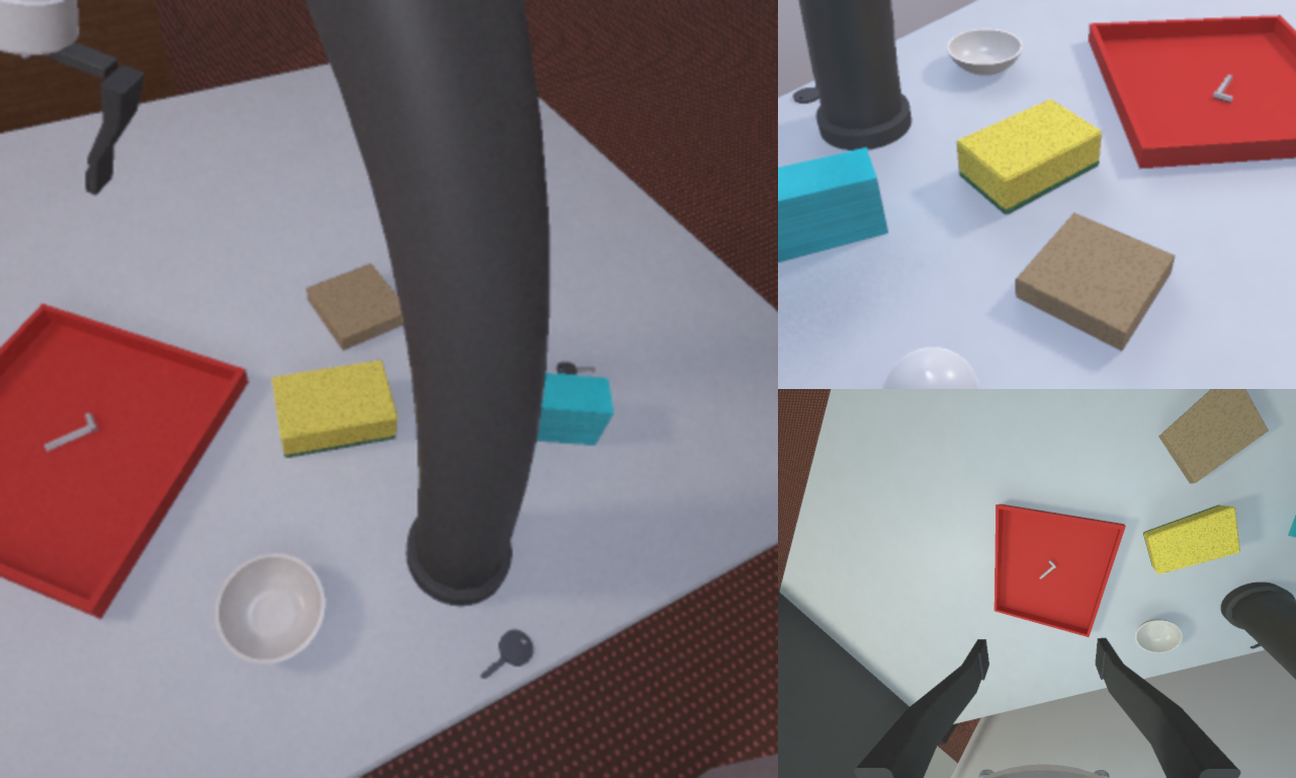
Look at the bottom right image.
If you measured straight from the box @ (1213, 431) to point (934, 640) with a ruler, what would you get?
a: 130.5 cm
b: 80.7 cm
b
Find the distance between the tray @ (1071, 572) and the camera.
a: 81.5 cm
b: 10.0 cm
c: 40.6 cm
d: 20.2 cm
c
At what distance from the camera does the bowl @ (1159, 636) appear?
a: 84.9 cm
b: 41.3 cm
b
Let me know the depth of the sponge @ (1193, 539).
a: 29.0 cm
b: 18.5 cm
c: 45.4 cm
a
